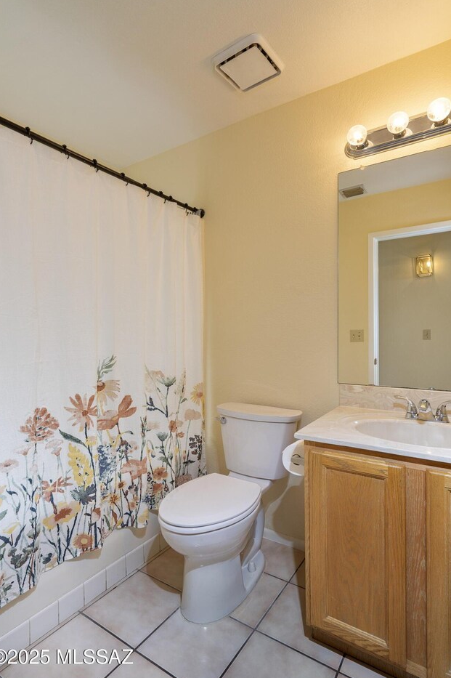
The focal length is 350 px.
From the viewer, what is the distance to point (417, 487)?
3.49 feet

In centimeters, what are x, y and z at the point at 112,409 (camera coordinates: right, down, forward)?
(-51, 32, 159)

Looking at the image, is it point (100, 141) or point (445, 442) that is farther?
point (100, 141)

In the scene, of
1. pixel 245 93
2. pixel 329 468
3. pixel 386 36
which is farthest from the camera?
pixel 245 93

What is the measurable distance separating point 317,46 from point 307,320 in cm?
119

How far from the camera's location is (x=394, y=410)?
158 centimetres

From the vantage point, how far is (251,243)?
201 centimetres

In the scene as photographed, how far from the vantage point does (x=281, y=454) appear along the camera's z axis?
1.73 meters

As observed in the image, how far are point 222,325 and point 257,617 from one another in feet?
4.63

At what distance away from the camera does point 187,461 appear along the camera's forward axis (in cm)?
200

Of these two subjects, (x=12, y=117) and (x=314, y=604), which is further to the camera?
(x=12, y=117)

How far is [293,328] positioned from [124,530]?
1.32m

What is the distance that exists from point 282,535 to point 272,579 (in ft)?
0.93

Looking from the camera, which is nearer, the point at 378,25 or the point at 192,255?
the point at 378,25

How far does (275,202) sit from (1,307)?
55.8 inches

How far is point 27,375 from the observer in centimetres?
127

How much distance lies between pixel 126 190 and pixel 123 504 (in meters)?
1.47

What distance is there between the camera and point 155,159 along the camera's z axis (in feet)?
7.80

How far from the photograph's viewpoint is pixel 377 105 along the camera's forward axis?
5.34 ft

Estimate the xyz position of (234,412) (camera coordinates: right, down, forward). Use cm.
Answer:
(5, 38, 180)

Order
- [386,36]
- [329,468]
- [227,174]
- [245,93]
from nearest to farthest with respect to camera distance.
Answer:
[329,468] → [386,36] → [245,93] → [227,174]

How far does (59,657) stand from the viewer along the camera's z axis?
1266 mm

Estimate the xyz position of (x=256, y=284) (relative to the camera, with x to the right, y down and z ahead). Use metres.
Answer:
(0.18, -0.31, 1.99)
